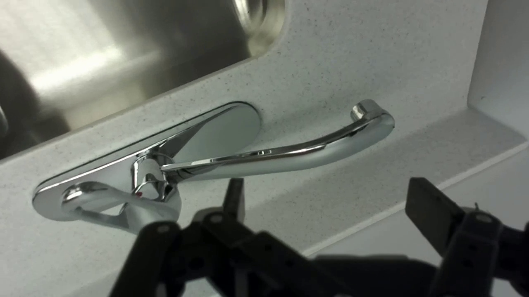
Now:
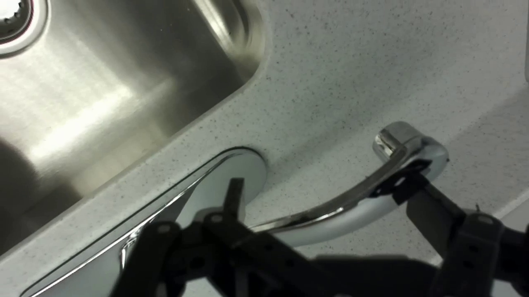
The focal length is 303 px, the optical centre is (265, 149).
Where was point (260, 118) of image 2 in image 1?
[265, 83]
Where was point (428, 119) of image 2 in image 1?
hidden
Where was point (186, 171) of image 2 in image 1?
[198, 111]
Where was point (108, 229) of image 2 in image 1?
[125, 144]
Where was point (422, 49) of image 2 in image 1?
[396, 60]
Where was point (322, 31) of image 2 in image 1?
[326, 26]
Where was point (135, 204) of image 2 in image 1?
[152, 129]
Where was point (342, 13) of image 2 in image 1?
[344, 16]
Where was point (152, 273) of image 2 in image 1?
on the gripper
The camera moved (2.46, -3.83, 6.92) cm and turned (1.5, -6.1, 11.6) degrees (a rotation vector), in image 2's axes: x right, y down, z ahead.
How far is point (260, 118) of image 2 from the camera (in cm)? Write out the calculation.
Same point in image 1: (265, 83)
Lens distortion: small
Without the rotation = (265, 83) rotated by (-1.5, 6.1, -11.6) degrees = (285, 89)
Disparity in y = 89 - 118 = -29 px
Pixels from centre = 89 - 149 = -60 px
Depth = (focal length * move down - pixels from centre * move ahead) / disparity = (303 * (-3.83) - (-60) * 6.92) / (-29) = (-1160.49 - (-415.2)) / (-29) = -745.29 / (-29) = 25.7 cm
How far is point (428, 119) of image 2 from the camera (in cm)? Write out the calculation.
Same point in image 1: hidden, so can't triangulate
Estimated depth ~ 33.0 cm
